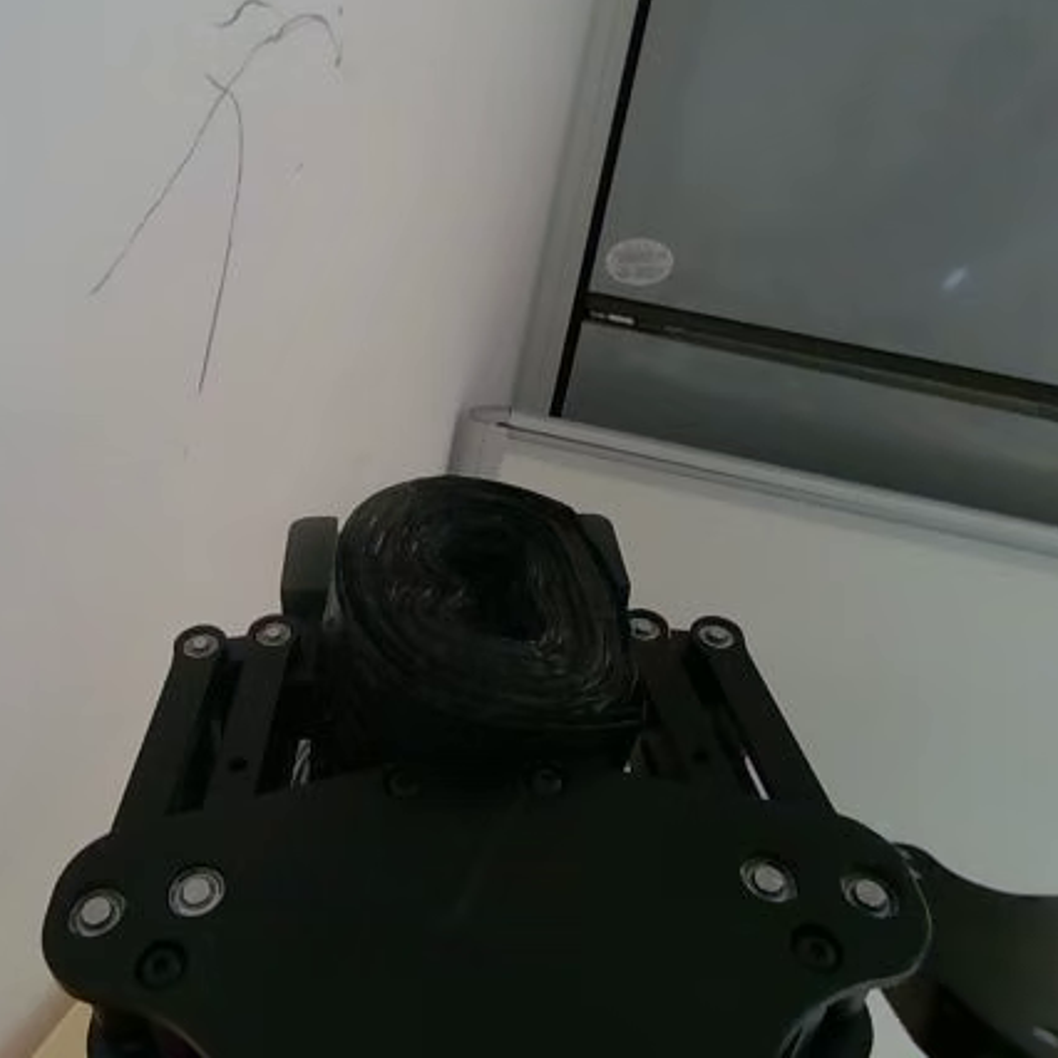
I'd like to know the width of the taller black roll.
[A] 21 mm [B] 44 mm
[B] 44 mm
